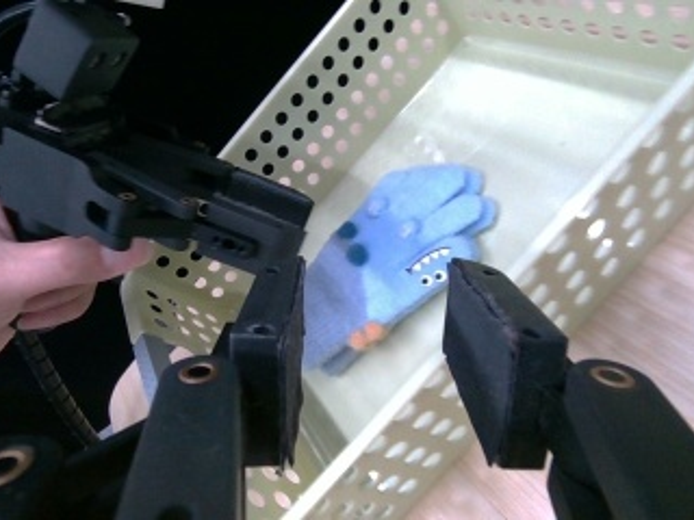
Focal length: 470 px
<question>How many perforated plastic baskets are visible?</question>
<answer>One</answer>
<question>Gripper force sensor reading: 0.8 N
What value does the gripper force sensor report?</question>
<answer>0.8 N</answer>
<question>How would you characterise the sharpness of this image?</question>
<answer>Somewhat soft and slightly blurry</answer>
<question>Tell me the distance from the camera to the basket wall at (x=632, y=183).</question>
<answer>~160 mm</answer>
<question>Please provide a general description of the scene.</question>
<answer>A pale, perforated plastic basket holds a blue knitted glove decorated with a cartoon face. Black gripper parts occupy the foreground, and a person's hand is visible at the left beside another black mechanical device. A light wood-grain surface can be seen at the lower right.</answer>
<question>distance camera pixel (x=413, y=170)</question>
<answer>~291 mm</answer>
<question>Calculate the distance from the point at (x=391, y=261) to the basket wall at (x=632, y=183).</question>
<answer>~120 mm</answer>
